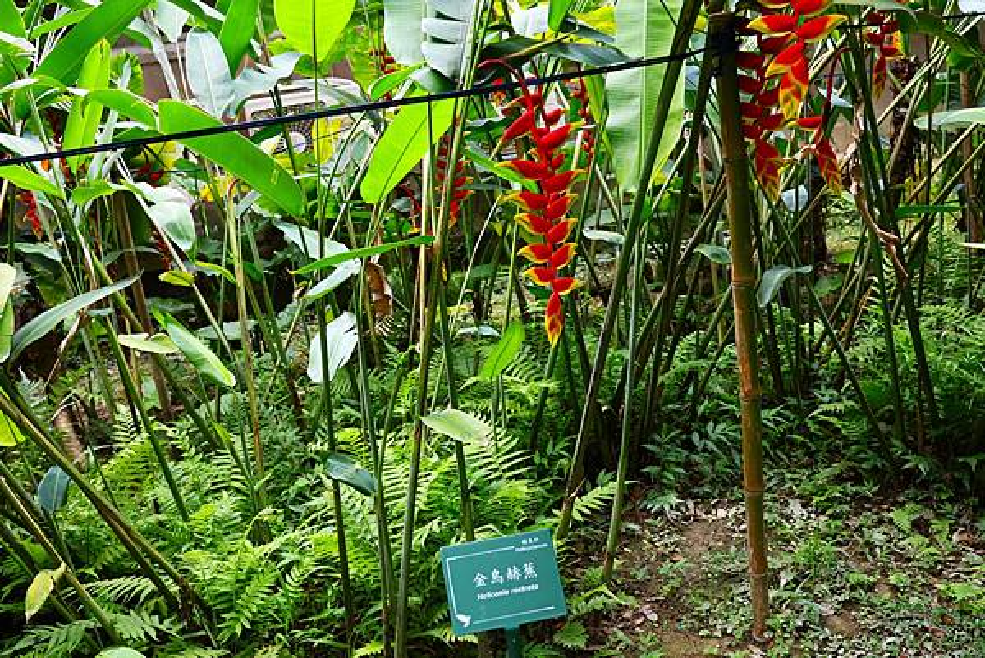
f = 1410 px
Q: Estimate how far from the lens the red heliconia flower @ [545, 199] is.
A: about 2.96 m
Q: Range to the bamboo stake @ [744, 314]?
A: about 2.99 m
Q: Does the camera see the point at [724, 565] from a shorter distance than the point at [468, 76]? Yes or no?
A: no
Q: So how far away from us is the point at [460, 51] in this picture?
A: about 2.77 m
